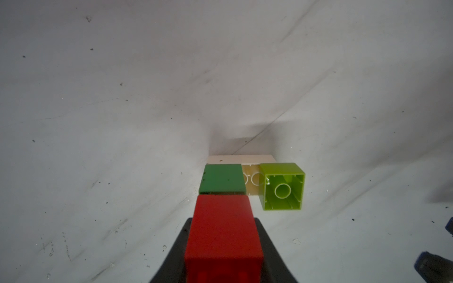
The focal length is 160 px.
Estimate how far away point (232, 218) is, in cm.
7.6
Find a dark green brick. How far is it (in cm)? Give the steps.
Position in the image: (222, 180)
Opposite edges: (201, 179), (243, 179)
Apparent span = 243 − 201 = 42 px
True span ≈ 2.8 cm
Depth = focal length × true span ÷ apparent span = 160 × 2.8 ÷ 42 = 10.7 cm
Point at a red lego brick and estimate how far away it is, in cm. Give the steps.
Position in the image: (224, 256)
Opposite edges: (188, 238), (259, 238)
Apparent span = 259 − 188 = 71 px
True span ≈ 3.0 cm
Depth = focal length × true span ÷ apparent span = 160 × 3.0 ÷ 71 = 6.8 cm
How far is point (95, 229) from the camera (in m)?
0.185
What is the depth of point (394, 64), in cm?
13.6
